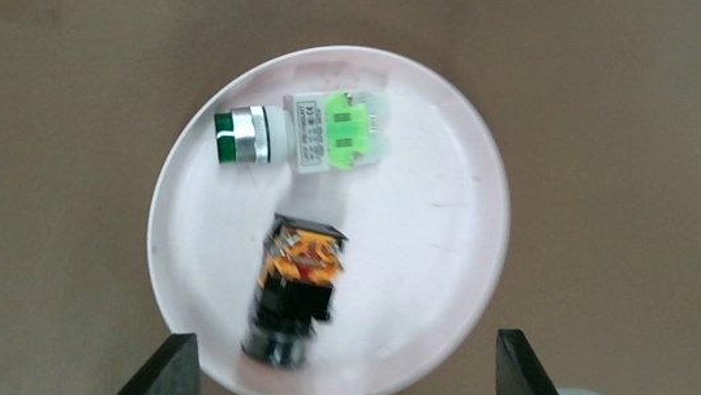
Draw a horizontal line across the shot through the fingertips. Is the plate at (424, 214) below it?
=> No.
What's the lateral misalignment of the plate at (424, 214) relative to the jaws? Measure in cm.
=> 3.3 cm right, roughly.
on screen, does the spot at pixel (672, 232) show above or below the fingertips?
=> In the image, the spot at pixel (672, 232) is above the fingertips.
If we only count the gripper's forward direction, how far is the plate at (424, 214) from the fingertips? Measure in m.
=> I'd say 0.122 m.
